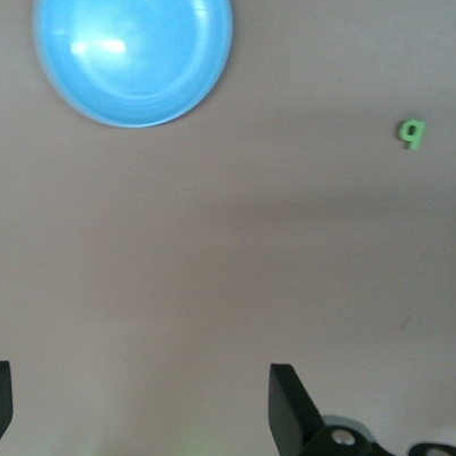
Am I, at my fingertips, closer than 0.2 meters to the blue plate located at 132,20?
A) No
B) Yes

A

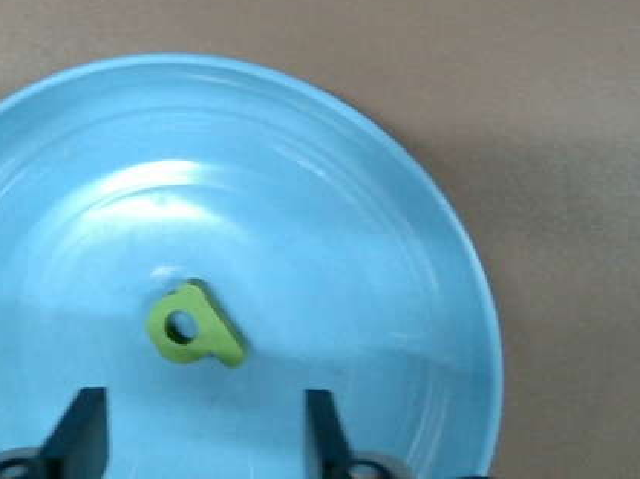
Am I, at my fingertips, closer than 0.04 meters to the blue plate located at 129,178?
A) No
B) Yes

A

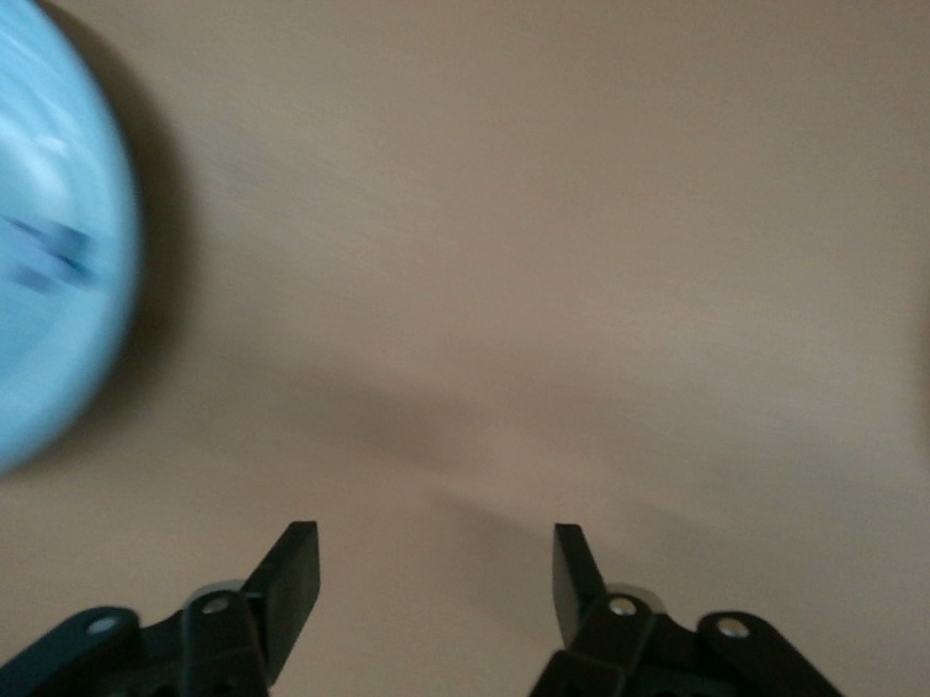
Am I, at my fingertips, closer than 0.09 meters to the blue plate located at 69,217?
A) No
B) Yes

A

